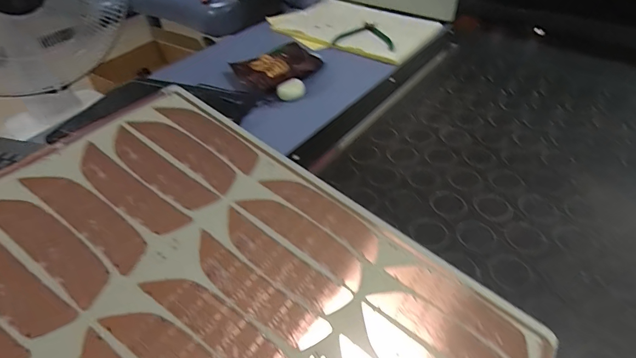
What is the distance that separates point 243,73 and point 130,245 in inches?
19.89

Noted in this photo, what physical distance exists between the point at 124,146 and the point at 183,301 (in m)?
0.168

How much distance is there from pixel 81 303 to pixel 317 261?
7.11 inches

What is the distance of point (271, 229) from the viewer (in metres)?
0.353

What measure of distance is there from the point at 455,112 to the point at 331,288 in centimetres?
40.1

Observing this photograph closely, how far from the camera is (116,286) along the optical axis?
11.54 inches

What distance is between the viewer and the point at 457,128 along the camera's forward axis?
1.903ft

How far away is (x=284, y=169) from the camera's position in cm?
40.2

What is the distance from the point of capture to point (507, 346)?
0.325 metres

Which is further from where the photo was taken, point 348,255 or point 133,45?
point 133,45

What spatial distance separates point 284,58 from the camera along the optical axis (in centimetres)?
75.2

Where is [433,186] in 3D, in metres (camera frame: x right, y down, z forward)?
(0.145, 0.009, 0.490)

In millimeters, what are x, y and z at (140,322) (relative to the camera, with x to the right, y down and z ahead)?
(-128, 103, 282)

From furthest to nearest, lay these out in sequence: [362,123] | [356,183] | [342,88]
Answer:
1. [342,88]
2. [362,123]
3. [356,183]

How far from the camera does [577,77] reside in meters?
0.693

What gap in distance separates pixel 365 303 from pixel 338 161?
24.1 cm

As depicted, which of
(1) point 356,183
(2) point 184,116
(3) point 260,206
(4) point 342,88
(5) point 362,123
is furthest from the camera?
(4) point 342,88

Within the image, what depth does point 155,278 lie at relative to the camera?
11.96 inches

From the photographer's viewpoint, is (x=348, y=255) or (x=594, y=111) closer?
(x=348, y=255)

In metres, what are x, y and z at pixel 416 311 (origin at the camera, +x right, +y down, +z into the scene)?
(0.083, 0.112, 0.330)

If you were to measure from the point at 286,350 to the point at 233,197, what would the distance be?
5.69 inches

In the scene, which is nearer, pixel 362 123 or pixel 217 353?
pixel 217 353

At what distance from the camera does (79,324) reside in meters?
0.271
